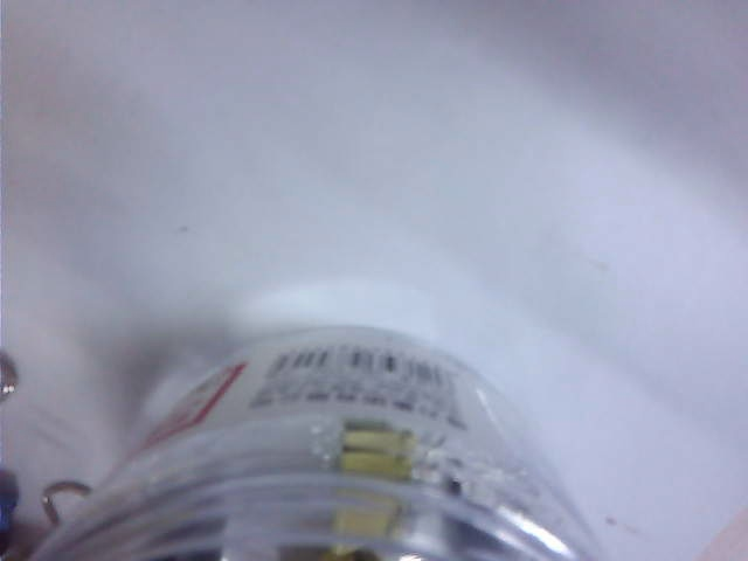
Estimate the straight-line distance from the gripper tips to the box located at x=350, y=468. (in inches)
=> 0.8
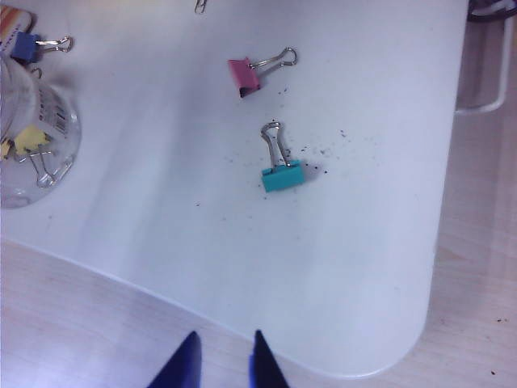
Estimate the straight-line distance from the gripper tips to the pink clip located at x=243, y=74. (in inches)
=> 8.0
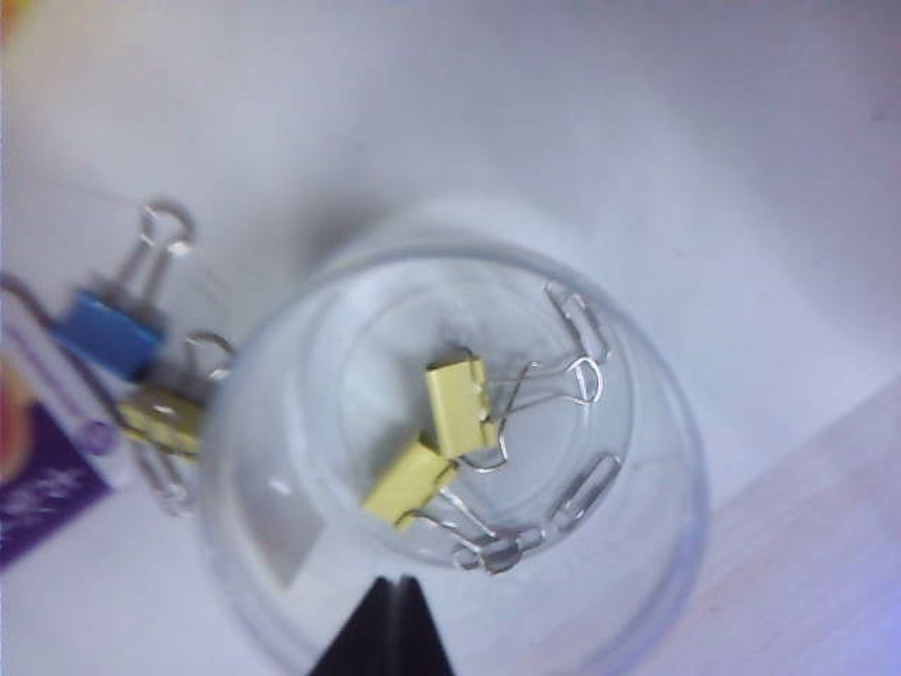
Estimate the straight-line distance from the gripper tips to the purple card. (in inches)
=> 5.9
